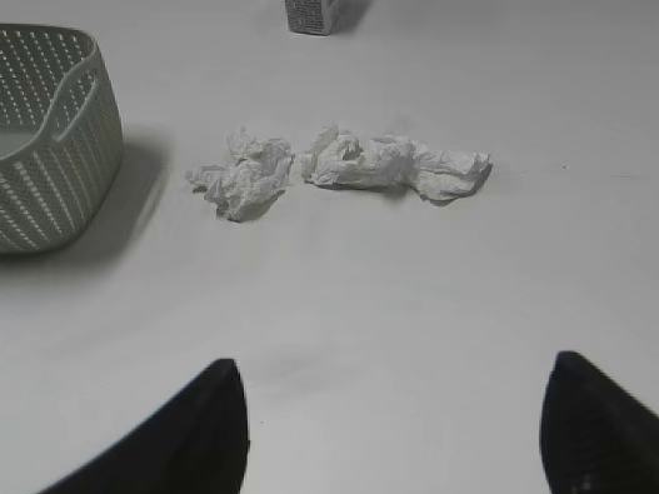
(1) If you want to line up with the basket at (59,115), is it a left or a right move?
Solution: left
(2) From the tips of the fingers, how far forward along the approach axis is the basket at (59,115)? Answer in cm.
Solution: 31.2
